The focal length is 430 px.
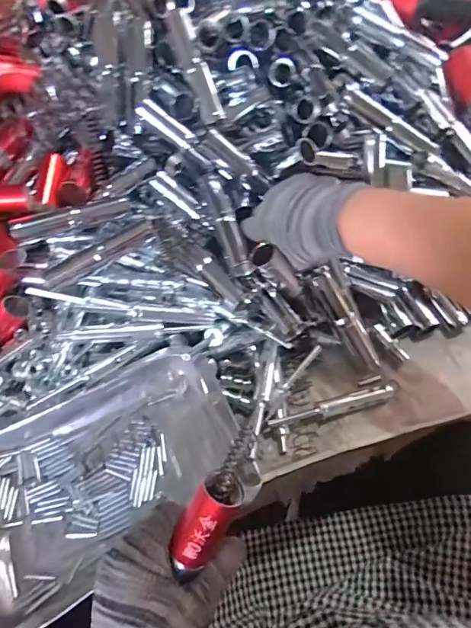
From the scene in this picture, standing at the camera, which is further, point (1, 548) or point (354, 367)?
point (354, 367)

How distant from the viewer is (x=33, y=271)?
1.558 ft

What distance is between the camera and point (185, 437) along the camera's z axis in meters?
0.427

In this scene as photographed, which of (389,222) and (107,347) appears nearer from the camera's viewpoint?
(389,222)

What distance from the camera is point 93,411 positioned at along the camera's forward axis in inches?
17.69

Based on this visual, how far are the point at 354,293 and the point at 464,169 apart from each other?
216mm

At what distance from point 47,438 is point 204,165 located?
34.3 cm

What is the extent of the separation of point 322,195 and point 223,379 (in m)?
0.208

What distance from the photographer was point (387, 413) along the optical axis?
0.463 metres

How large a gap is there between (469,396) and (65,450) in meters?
0.442

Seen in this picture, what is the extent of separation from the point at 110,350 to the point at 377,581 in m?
0.419

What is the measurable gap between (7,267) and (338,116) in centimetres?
41.1

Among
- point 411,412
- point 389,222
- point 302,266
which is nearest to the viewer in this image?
point 389,222

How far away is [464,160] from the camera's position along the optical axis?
533mm

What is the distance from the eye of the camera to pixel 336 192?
37.3 centimetres

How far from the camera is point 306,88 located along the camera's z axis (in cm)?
51.3

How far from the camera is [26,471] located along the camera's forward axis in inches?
16.53

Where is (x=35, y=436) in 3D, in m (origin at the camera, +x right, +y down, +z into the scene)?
(-0.207, 0.127, 0.442)

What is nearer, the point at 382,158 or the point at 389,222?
the point at 389,222

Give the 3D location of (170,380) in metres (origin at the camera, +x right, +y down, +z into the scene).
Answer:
(-0.069, 0.071, 0.455)

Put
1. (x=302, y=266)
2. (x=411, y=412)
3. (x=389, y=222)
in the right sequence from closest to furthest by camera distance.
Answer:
(x=389, y=222) → (x=302, y=266) → (x=411, y=412)

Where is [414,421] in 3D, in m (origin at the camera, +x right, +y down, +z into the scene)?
(0.192, 0.115, 0.458)

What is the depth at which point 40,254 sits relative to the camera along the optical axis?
486 mm
